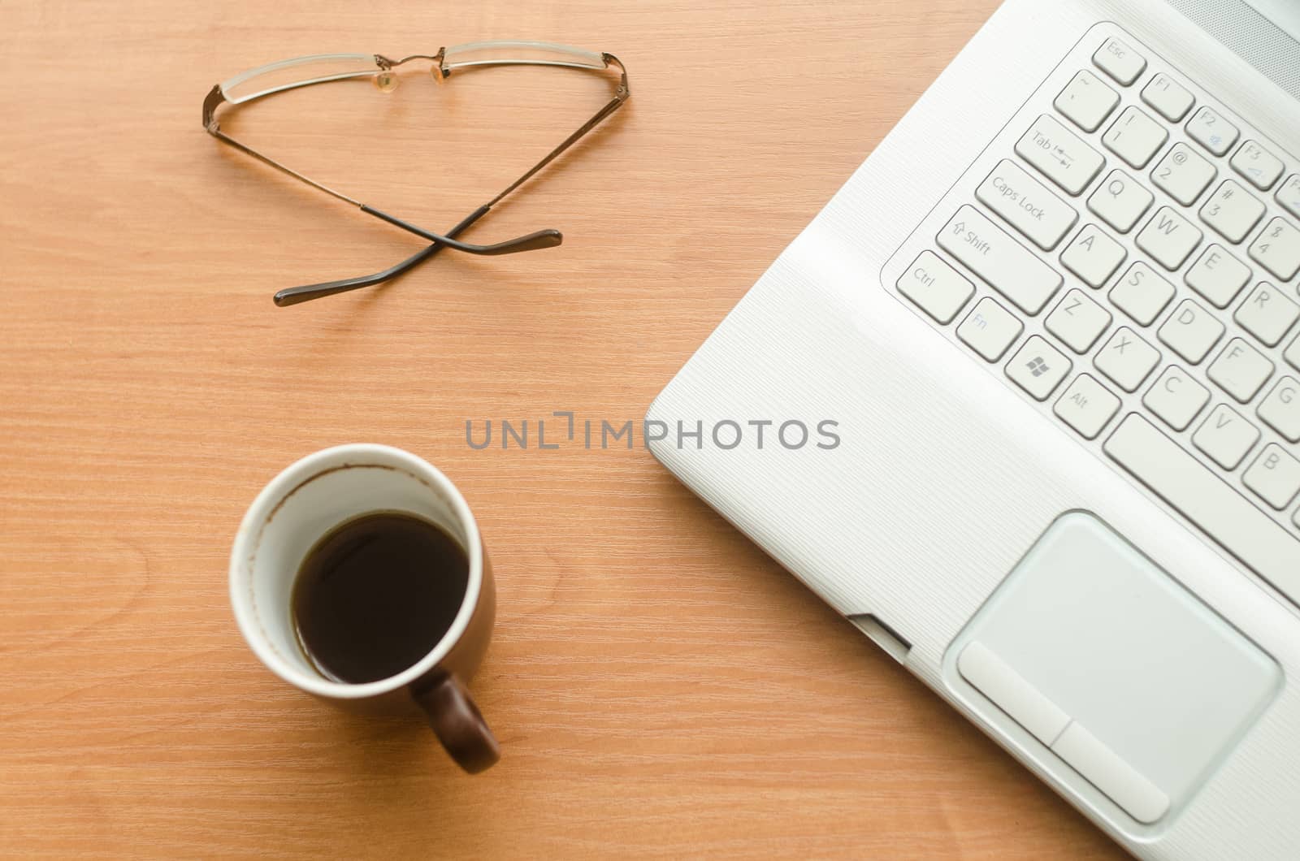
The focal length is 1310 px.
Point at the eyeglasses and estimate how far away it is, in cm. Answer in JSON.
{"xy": [390, 81], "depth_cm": 46.9}
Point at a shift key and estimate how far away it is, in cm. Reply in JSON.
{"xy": [1000, 261], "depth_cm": 41.3}
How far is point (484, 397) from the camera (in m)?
0.446
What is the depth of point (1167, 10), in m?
0.429
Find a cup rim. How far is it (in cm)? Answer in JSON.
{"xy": [270, 510], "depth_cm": 37.4}
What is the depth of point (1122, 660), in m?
0.394
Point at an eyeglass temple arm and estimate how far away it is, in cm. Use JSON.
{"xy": [472, 218], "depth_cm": 45.8}
